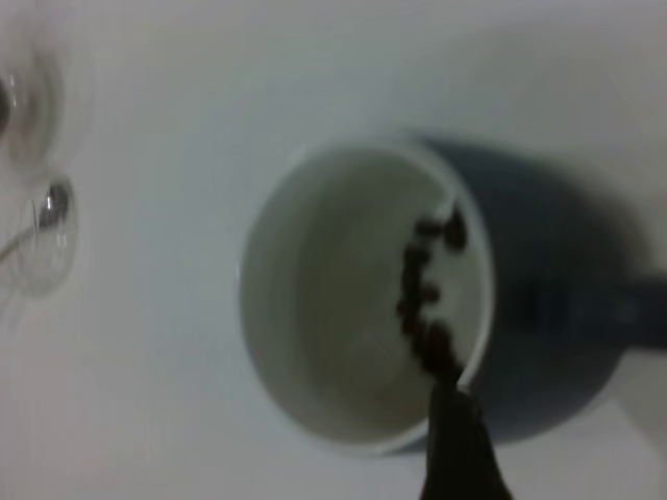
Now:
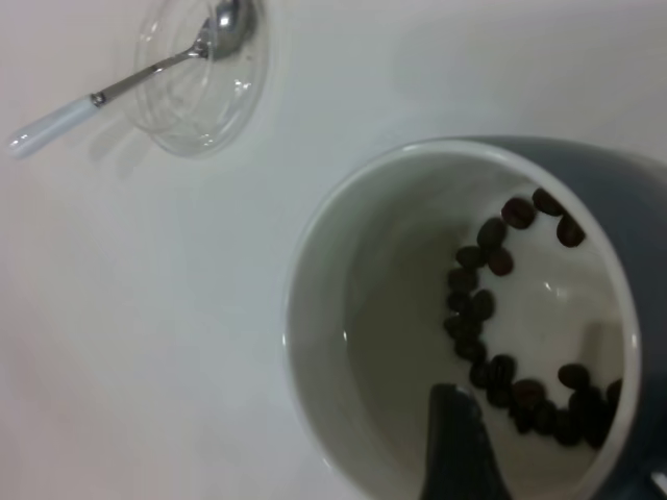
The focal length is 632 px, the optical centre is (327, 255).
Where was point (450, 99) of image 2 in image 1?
[160, 205]
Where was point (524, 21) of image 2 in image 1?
[181, 151]
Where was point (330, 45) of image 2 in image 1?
[103, 197]
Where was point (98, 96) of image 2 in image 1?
out of view
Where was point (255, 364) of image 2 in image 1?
[98, 425]
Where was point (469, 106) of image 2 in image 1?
[169, 206]
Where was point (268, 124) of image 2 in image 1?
[81, 257]
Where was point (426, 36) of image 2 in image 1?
[144, 175]
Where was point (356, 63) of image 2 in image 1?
[117, 202]
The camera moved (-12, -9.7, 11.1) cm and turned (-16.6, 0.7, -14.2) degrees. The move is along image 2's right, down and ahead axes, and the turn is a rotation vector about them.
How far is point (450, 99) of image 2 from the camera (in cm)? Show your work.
Same point in image 1: (160, 205)
Lens distortion: small
With the camera's turn undone = (160, 205) rotated by (16.6, -0.7, 14.2) degrees = (181, -33)
Parallax in x = 181 - 450 = -269 px
Pixels from centre = 181 - 327 = -146 px
Depth = (focal length × move right - pixels from centre × move ahead) / parallax = (632 × (-12) - (-146) × 11.1) / (-269) = (-7584 - (-1620.6)) / (-269) = -5963.4 / (-269) = 22.2 cm
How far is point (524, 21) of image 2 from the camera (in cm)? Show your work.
Same point in image 1: (181, 151)
Lens distortion: small
With the camera's turn undone = (181, 151) rotated by (16.6, -0.7, 14.2) degrees = (215, -90)
Parallax in x = 215 - 524 = -309 px
Pixels from centre = 215 - 327 = -112 px
Depth = (focal length × move right - pixels from centre × move ahead) / parallax = (632 × (-12) - (-112) × 11.1) / (-309) = (-7584 - (-1243.2)) / (-309) = -6340.8 / (-309) = 20.5 cm
